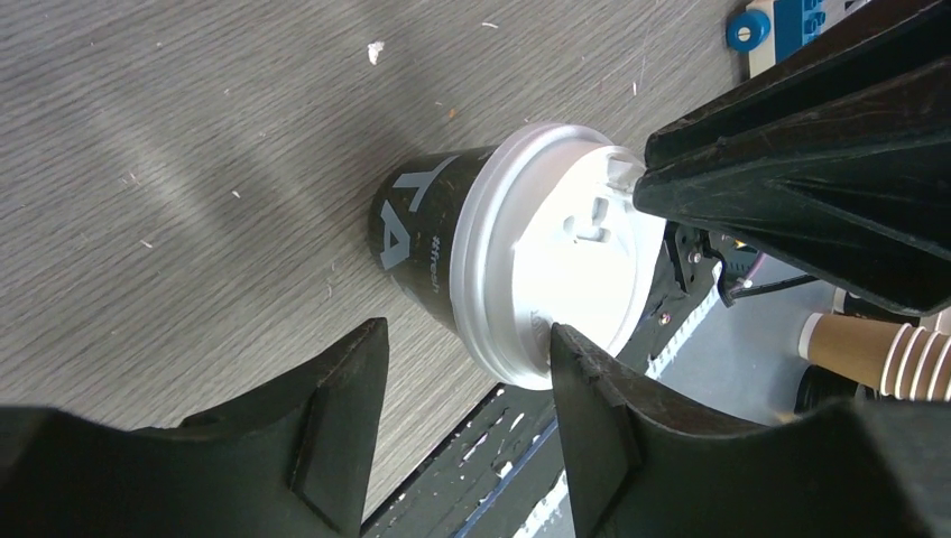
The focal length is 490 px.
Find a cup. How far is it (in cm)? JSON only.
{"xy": [513, 241], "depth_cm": 13.1}
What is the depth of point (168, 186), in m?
0.169
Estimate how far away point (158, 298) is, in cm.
17.4
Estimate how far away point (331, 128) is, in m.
0.200
